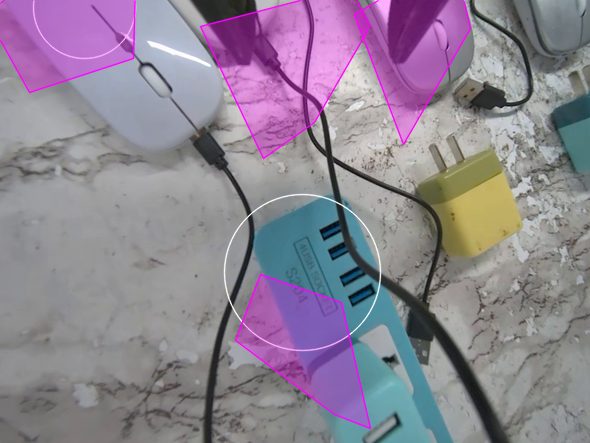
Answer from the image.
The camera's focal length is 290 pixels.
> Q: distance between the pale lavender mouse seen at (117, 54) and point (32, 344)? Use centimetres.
13.3 cm.
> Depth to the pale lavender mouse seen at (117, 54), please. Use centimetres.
14.8 cm.
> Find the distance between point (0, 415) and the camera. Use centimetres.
15.0 cm.
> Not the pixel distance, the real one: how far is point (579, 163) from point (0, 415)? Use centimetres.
34.1 cm.
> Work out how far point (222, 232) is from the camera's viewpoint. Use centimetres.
16.1 cm.
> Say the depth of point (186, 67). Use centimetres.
15.0 cm.
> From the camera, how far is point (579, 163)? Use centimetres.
17.1 cm.
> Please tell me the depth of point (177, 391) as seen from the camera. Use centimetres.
15.5 cm.
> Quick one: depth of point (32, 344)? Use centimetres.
15.2 cm.
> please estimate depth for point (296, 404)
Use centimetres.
15.8 cm.
